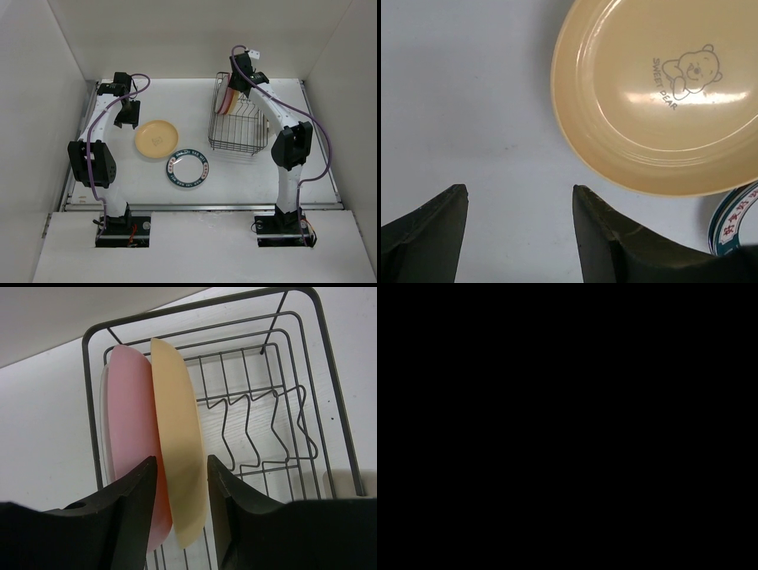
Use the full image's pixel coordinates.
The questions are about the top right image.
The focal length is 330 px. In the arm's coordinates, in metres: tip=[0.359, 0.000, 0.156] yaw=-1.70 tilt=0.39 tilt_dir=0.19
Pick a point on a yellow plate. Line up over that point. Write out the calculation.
Yellow plate: pixel (679, 74)
Where the gripper would land: (544, 89)
Offset right in the picture ≈ 0.098 m
Offset up in the picture ≈ 0.019 m
Picture right, in the arm's axes = (cos(yaw), sin(yaw)) = (cos(-1.70), sin(-1.70)) = (-0.129, -0.992)
Picture up, in the arm's axes = (-sin(yaw), cos(yaw)) = (0.992, -0.129)
Move = offset right × picture right + offset up × picture up = 0.098 × (-0.129, -0.992) + 0.019 × (0.992, -0.129) = (0.006, -0.100) m
Target = tip + move = (0.359, 0.000) + (0.006, -0.100) = (0.365, -0.100) m
Length of the move = √(0.006² + (-0.100)²) = 0.100 m
Lined up before moving (within 0.02 m)? 0.100 ≥ 0.02, so no
